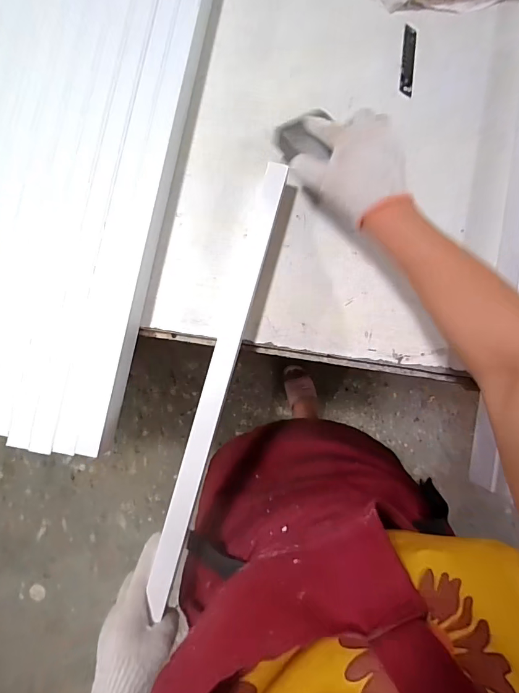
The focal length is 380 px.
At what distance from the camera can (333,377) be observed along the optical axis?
1319 millimetres

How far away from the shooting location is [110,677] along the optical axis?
1.235 feet

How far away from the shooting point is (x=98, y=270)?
44.4cm

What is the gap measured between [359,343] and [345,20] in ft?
1.458

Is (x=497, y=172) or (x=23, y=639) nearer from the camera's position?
(x=497, y=172)

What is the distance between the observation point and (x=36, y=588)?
4.161 ft

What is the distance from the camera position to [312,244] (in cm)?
50.3

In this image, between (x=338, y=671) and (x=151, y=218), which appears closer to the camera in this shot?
(x=338, y=671)

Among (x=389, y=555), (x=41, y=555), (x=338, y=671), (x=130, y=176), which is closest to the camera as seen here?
(x=338, y=671)

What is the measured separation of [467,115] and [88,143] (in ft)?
1.637

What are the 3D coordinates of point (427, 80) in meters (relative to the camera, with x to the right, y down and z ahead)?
(0.232, -0.365, 0.528)

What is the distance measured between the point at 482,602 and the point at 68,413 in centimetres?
41.6

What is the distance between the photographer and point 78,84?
0.451m

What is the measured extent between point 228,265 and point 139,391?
0.941 metres

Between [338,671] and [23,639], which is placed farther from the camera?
[23,639]

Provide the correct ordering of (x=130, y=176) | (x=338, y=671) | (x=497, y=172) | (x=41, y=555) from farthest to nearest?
(x=41, y=555) → (x=497, y=172) → (x=130, y=176) → (x=338, y=671)

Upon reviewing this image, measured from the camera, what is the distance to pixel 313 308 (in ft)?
1.629

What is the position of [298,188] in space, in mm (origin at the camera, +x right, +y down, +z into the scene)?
(52, -208, 505)

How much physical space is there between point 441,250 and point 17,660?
1775mm

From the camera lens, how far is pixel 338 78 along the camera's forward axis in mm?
517

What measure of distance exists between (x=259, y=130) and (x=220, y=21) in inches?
6.37

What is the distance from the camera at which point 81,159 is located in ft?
1.481

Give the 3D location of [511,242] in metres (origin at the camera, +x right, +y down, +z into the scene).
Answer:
(0.319, -0.131, 0.485)
